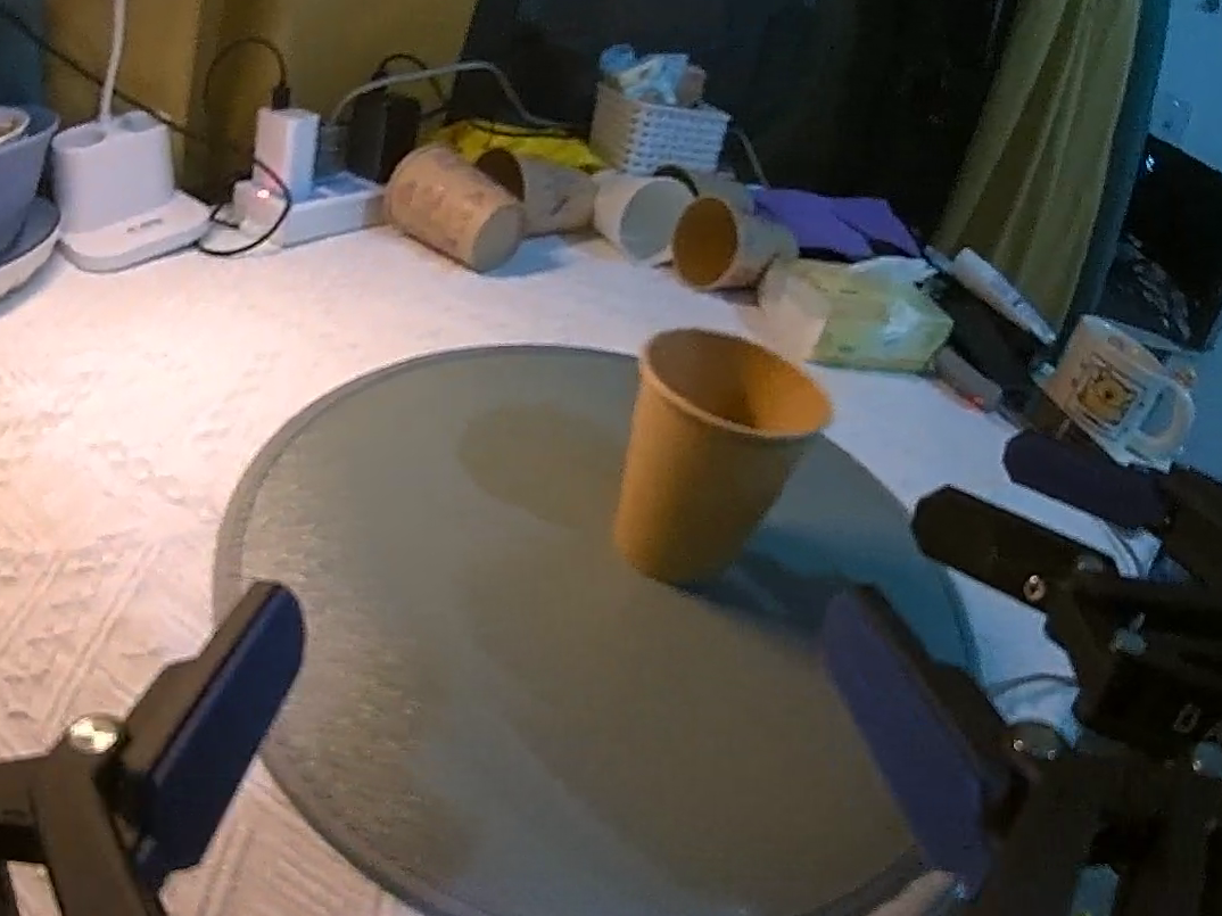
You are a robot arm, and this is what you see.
the brown paper cup @ (439,200) width across (centimetres) = 6.0
measured depth of the desk lamp (centimetres) = 38.4
front-most of the white basket, the brown paper cup @ (439,200) = brown paper cup
direct distance the white basket @ (635,133)–the desk lamp @ (123,211) (centimetres) = 40.8
